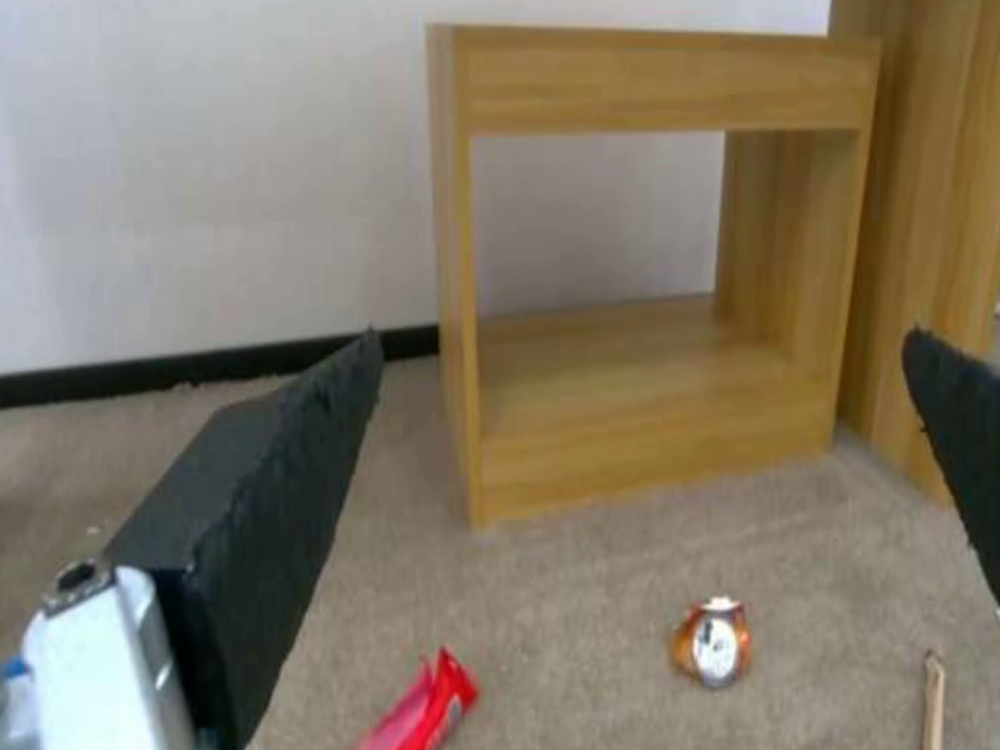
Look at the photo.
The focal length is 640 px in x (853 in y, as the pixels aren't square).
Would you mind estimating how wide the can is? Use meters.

roughly 0.084 meters

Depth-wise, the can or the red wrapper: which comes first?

the red wrapper

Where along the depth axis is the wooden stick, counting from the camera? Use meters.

roughly 0.653 meters

